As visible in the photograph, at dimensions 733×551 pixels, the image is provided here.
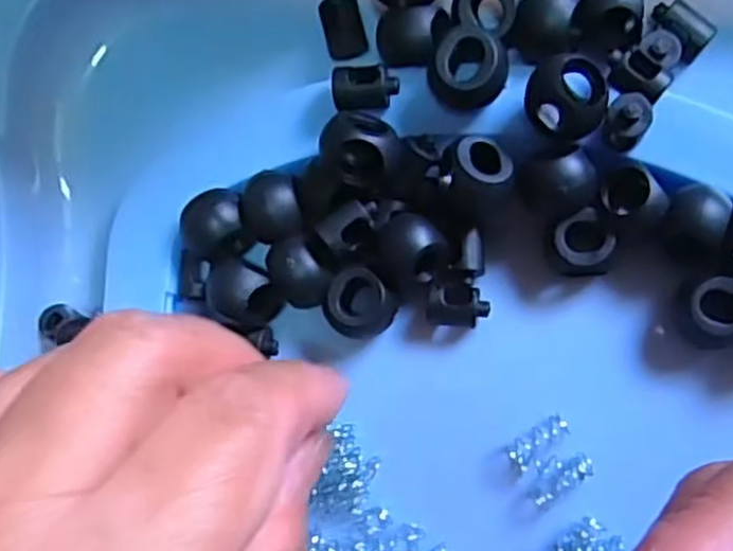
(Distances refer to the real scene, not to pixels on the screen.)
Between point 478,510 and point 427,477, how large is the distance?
1.5 cm

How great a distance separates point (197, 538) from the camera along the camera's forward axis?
122 mm

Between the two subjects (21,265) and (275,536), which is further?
(21,265)

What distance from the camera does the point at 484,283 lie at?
0.191 m

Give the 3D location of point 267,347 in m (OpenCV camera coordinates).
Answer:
(-0.024, 0.018, 0.195)

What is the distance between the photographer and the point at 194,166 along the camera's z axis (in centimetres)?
20.4

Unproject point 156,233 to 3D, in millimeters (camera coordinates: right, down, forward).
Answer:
(-52, -9, 202)

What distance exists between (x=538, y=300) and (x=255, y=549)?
3.54 inches

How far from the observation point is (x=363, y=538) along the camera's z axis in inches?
7.43

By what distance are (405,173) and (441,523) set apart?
86mm

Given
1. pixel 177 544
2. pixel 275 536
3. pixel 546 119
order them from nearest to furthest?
pixel 177 544 → pixel 275 536 → pixel 546 119

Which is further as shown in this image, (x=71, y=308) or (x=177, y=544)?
(x=71, y=308)

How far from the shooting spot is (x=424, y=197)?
188mm

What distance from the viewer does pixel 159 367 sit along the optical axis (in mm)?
142

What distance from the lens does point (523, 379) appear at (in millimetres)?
186

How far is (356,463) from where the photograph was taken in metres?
0.191

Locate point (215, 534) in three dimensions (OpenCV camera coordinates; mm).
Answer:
(-24, 42, 124)

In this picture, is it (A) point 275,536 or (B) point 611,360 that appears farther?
(B) point 611,360

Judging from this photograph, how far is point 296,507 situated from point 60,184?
0.105 meters

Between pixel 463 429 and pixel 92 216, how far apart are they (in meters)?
0.108

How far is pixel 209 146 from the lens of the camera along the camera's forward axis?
205mm

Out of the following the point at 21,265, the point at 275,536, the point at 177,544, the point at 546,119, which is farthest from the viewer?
the point at 21,265
